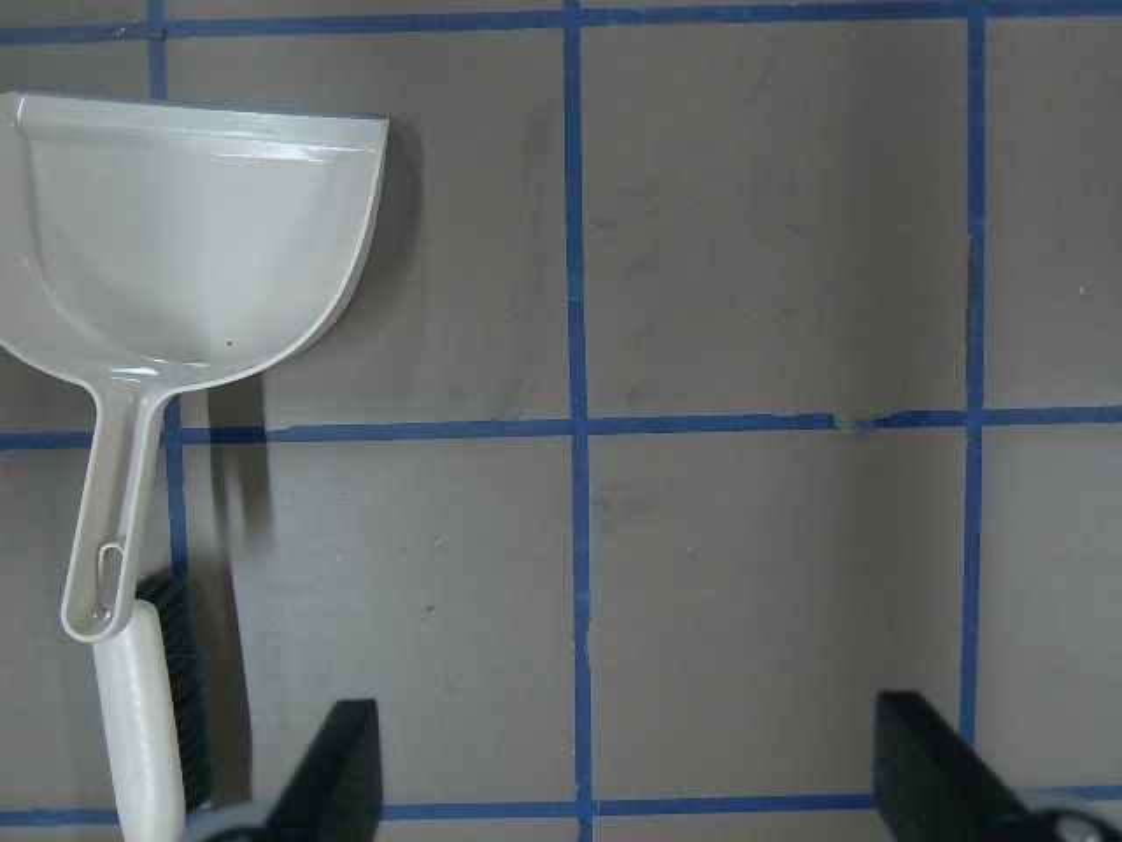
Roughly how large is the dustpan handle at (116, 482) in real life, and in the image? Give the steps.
True size: about 13.0 cm
Edges: (90, 640), (133, 386)
Size in pixels = sqrt((133 - 90)^2 + (640 - 386)^2) = 258 px
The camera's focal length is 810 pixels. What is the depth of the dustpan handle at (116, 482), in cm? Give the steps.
Distance = focal length * true size / size in pixels = 810 * 13.0 / 258 = 40.8 cm
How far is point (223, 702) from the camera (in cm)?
50.0
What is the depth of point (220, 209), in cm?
47.5
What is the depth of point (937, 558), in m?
0.492
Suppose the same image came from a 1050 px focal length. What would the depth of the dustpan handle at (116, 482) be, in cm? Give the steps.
Distance = focal length * true size / size in pixels = 1050 * 13.0 / 258 = 52.9 cm
